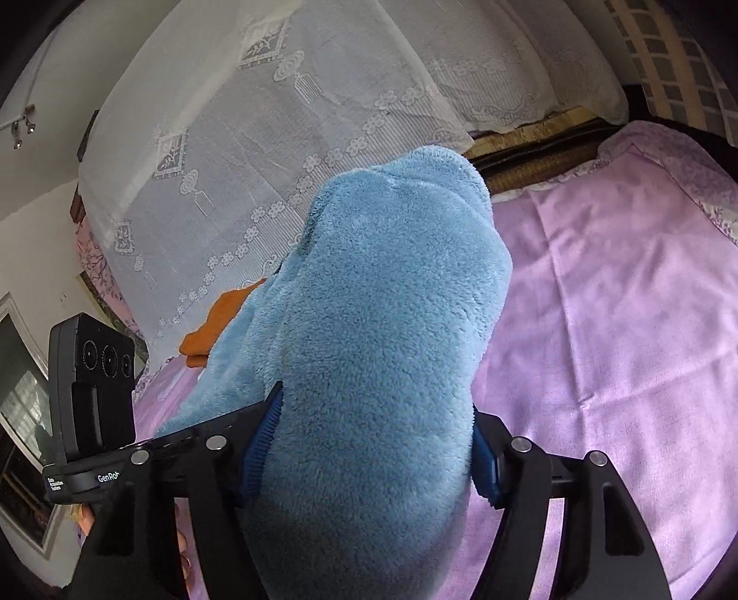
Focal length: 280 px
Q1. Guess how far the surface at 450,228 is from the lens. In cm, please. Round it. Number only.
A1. 12

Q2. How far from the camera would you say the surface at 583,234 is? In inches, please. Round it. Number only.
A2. 10

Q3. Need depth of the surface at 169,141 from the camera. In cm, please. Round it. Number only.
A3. 59

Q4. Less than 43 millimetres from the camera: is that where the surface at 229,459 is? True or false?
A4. False

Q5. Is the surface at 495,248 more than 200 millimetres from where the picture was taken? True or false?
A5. False

